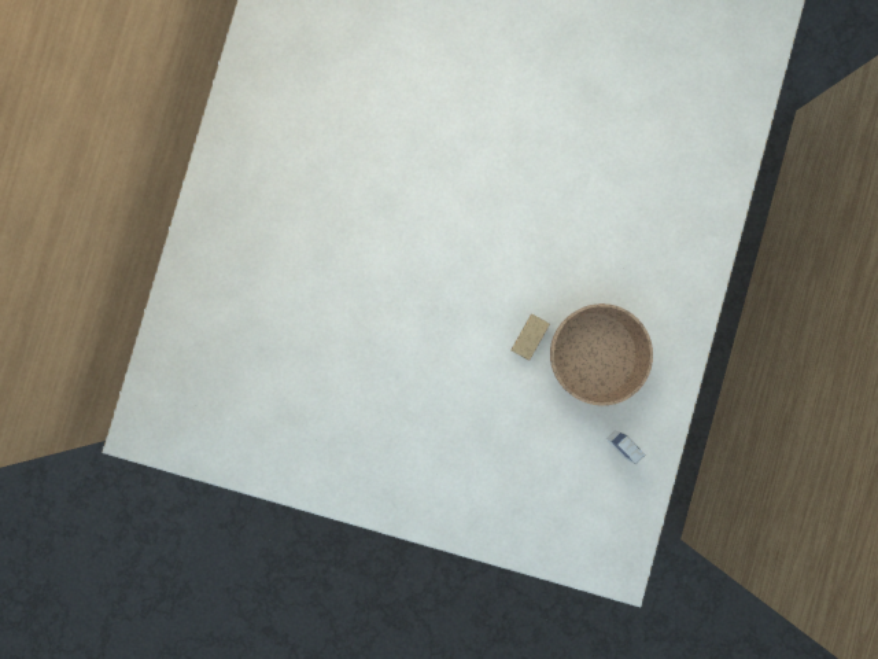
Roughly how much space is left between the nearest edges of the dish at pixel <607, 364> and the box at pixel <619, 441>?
1.4 inches.
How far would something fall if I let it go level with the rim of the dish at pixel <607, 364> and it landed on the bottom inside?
1.7 inches.
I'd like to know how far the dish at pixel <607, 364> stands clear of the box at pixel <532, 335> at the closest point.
0.4 inches.
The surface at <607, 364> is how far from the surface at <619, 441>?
3.9 inches.
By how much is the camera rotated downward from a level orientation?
88 degrees.
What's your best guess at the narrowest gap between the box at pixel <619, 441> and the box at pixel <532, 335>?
5.3 inches.
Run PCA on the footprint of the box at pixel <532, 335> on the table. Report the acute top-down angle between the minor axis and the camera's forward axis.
60 degrees.
